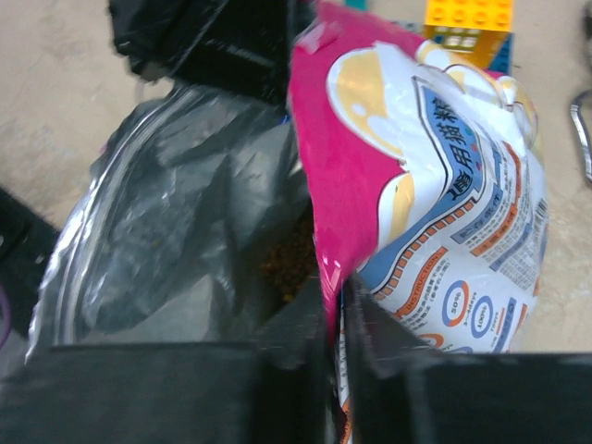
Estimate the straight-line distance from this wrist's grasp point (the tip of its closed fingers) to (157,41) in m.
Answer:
0.112

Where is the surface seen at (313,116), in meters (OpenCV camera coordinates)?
(0.006, -0.033, 0.125)

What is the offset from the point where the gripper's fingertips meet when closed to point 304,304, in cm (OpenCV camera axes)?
(-1.2, -0.6, -3.9)

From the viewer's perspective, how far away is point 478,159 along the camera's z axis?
14.4 cm

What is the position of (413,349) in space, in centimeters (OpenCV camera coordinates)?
(2.3, 2.5, 7.7)

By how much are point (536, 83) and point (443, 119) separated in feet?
1.159

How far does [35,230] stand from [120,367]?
52.4 centimetres

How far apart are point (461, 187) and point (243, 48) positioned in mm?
116

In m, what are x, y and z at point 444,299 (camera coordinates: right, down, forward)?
(0.059, 0.031, 0.153)

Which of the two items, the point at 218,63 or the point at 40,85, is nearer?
the point at 218,63

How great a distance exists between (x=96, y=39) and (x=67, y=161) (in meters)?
0.152

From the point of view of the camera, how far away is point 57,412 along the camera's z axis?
0.033m

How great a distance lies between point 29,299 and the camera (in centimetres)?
46.3

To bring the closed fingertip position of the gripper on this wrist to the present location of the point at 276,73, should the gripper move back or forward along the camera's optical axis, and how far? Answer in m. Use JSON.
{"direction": "forward", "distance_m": 0.056}

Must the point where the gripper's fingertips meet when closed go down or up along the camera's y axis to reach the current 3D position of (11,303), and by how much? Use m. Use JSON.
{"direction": "down", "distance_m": 0.061}

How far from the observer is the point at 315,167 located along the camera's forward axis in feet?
0.384

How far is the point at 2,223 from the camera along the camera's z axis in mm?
481

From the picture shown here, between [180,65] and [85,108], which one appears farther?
[85,108]

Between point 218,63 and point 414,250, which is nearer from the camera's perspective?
point 414,250

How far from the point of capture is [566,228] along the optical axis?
1.249 feet

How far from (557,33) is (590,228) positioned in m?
0.218

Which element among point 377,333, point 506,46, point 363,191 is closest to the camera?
point 377,333

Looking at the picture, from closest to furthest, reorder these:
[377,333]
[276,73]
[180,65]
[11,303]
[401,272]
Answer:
[377,333] < [401,272] < [180,65] < [276,73] < [11,303]

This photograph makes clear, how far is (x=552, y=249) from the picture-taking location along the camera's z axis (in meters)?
0.380

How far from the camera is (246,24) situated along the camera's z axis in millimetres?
182

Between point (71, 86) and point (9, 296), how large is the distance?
0.815 ft

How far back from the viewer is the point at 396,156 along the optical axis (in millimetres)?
129
